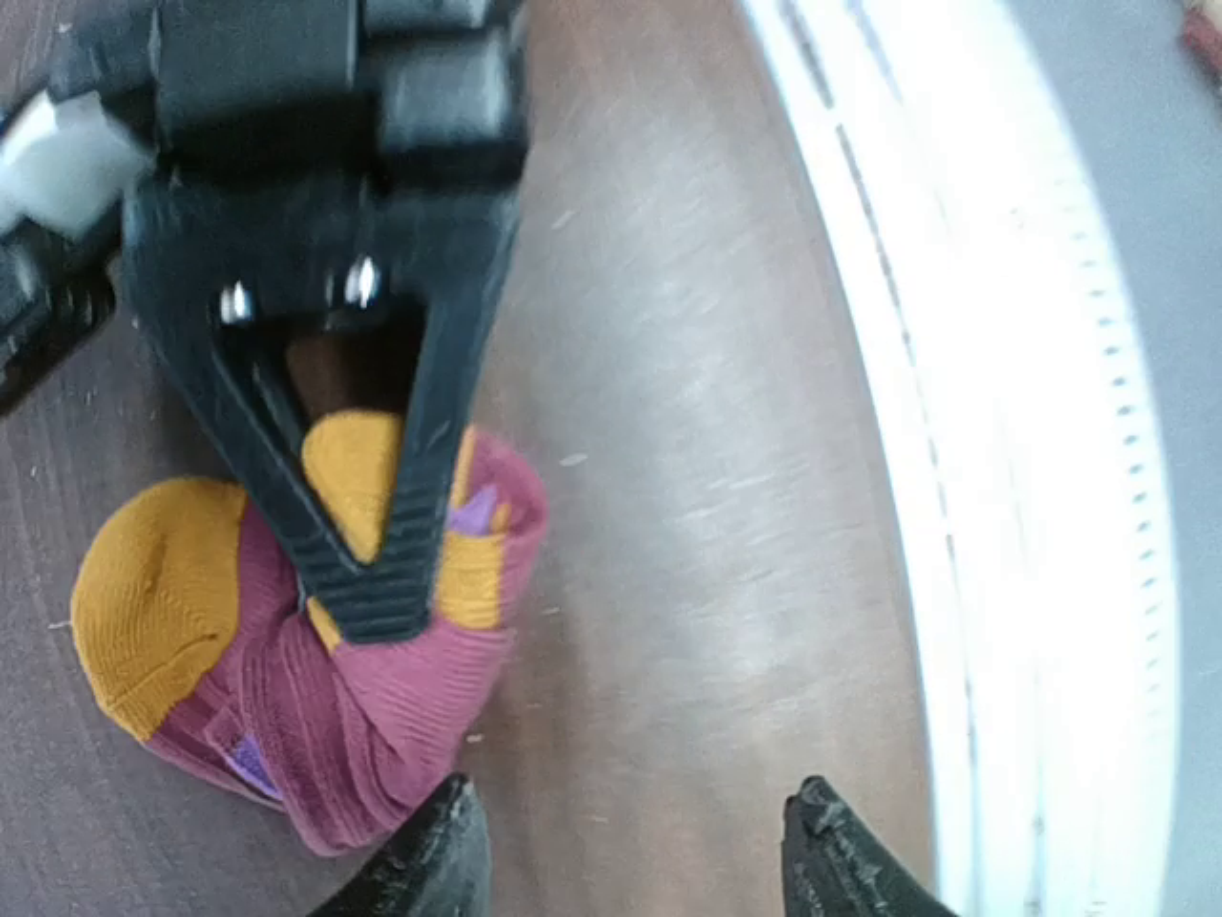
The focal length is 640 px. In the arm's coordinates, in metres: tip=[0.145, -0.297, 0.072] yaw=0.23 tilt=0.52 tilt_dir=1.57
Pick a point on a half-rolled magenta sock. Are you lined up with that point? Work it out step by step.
Half-rolled magenta sock: at (239, 686)
Spot straight below the gripper: (601, 705)
Offset right in the image ≈ -0.083 m
Offset up in the image ≈ 0.008 m
Image right, in the arm's axes = (cos(yaw), sin(yaw)) = (cos(0.23), sin(0.23)) = (0.974, 0.228)
Image up, in the arm's axes = (-sin(yaw), cos(yaw)) = (-0.228, 0.974)
Move = offset right * image right + offset up * image up = -0.083 * (0.974, 0.228) + 0.008 * (-0.228, 0.974) = (-0.083, -0.011) m
Target = tip + move = (0.145, -0.297) + (-0.083, -0.011) = (0.062, -0.308) m
Distance to move = sqrt((-0.083)^2 + (-0.011)^2) = 0.084 m
Lined up (within 0.02 m)? 0.084 >= 0.02, so no
